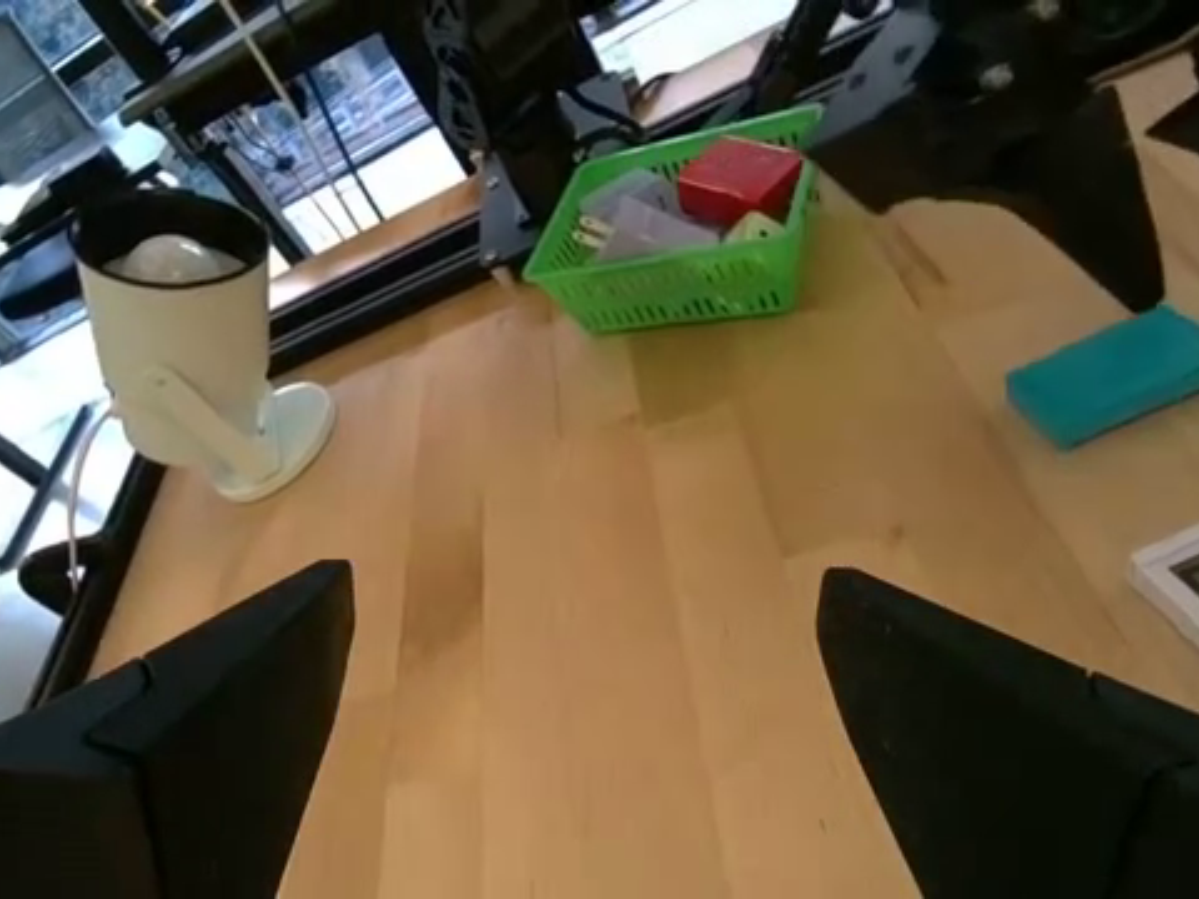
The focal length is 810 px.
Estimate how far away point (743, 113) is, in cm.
50.7
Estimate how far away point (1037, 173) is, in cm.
26.6
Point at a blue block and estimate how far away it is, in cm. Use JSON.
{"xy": [1152, 360], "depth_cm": 29.3}
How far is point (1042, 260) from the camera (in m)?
0.367
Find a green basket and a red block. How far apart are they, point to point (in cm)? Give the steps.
Green basket: at (735, 278), depth ~ 40.9 cm
Red block: at (740, 178), depth ~ 42.1 cm
Difference in the image plane ~ 5.5 cm
Depth difference = 42.1 - 40.9 = 1.2 cm
Straight-line distance = sqrt(difference in the image plane**2 + depth difference**2) = sqrt(5.5**2 + 1.2**2) = 5.6 cm
